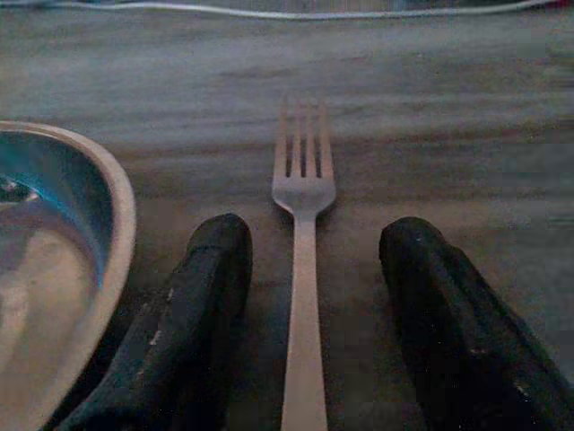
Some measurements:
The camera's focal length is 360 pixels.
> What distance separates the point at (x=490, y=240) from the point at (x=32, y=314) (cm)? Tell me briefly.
Around 13.2 cm, point to point.
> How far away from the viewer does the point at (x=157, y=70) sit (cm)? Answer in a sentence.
It's 19.9 cm away.
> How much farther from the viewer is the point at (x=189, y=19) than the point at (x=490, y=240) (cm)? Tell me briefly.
Around 15.2 cm, I think.
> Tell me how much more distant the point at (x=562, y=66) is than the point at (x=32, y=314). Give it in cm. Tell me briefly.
Around 7.6 cm deeper.
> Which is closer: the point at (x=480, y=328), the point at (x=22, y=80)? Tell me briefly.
Closer: the point at (x=480, y=328)
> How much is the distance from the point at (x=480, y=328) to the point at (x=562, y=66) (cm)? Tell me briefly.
About 18.1 cm.
